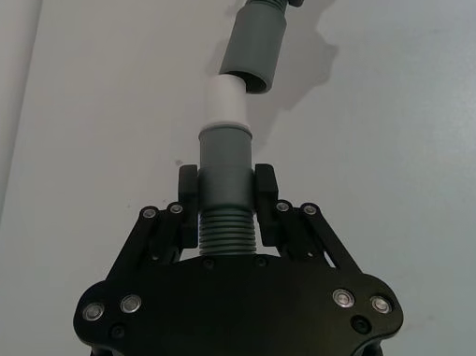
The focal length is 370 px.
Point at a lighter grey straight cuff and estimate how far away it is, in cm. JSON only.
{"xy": [261, 24], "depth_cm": 17.7}
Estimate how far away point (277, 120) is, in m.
0.25
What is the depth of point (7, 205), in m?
0.26
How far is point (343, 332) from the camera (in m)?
0.09
